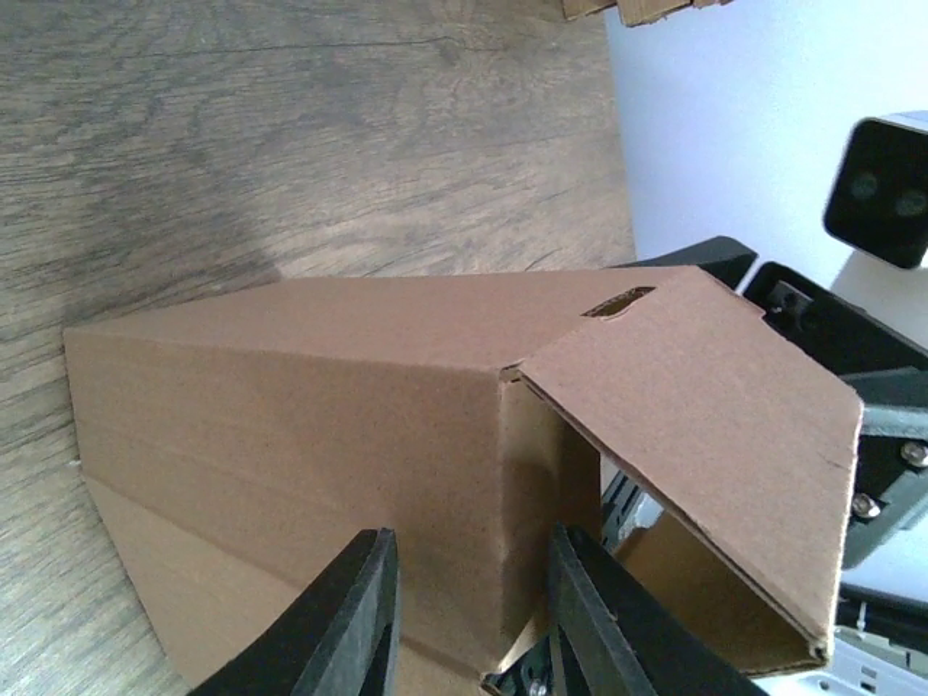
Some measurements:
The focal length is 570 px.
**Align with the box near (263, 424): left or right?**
Left, judging by the image.

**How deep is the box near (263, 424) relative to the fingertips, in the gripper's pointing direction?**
About 3.1 cm.

